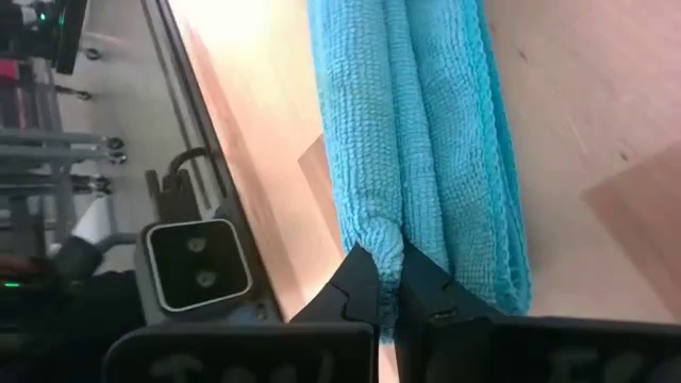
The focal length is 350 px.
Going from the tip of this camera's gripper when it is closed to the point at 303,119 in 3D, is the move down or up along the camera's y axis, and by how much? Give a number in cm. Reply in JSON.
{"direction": "up", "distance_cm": 5.1}

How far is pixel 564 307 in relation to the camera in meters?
0.09

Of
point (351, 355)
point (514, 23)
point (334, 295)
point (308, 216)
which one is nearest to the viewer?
point (351, 355)

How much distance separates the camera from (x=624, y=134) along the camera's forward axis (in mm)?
75

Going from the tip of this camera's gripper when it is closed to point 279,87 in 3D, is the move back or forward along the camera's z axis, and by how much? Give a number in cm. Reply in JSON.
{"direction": "forward", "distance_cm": 5.6}

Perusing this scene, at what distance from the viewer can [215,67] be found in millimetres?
204

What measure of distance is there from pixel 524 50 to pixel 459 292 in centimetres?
6.4

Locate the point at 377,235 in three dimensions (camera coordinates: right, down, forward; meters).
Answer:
(0.010, 0.012, 0.094)

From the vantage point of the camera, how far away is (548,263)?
3.43 inches

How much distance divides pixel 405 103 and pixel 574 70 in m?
0.04

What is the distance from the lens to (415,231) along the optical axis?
0.334 feet

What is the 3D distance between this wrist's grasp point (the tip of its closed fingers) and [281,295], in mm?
82

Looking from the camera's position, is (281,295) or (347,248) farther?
(281,295)

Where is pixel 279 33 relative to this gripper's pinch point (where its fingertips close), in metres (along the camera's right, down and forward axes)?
(-0.039, -0.093, 0.053)

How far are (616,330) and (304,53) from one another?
0.476ft

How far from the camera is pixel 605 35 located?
7.7cm

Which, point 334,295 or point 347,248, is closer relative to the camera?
point 334,295

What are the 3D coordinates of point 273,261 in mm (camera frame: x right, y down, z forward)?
(-33, 34, 176)

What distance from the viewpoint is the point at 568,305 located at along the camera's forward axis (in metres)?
0.09

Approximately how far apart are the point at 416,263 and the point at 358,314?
0.098 ft

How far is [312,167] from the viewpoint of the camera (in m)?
0.15

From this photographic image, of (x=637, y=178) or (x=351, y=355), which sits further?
(x=637, y=178)

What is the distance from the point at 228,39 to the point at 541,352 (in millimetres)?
206

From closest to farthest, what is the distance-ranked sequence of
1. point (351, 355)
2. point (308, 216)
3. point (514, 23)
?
1. point (351, 355)
2. point (514, 23)
3. point (308, 216)

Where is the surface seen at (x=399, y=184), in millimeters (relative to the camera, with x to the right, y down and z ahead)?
(18, -2, 103)

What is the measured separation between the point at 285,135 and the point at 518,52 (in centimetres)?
10.5

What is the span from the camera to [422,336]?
67mm
